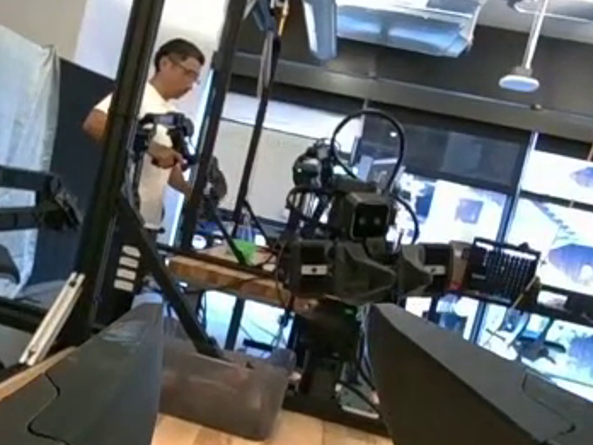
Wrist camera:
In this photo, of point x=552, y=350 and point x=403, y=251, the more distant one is point x=552, y=350.
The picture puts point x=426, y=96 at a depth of 392 centimeters.
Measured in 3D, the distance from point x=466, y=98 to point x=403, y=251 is 357 centimeters.
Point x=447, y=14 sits 351 centimeters from the camera.
